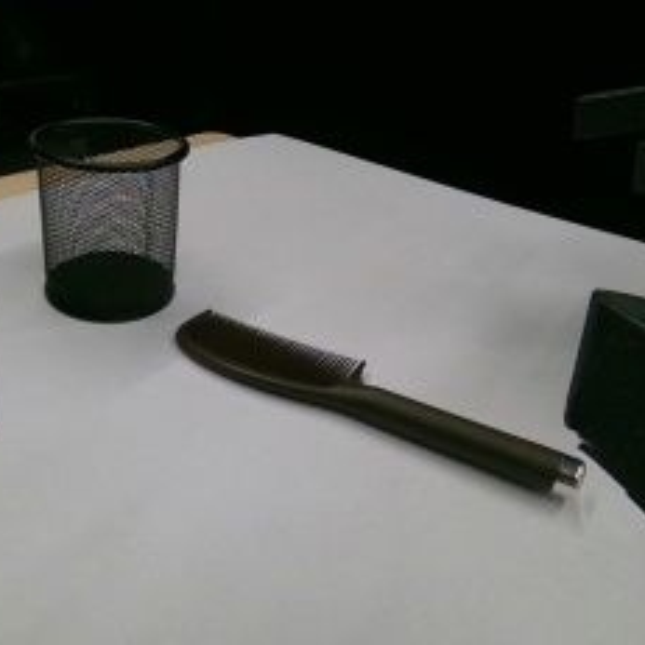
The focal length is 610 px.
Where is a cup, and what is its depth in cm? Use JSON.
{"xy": [110, 219], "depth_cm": 33.0}
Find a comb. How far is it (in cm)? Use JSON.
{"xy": [358, 395], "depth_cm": 30.7}
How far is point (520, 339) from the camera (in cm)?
39.3
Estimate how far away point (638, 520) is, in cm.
26.9
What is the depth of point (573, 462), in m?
0.271
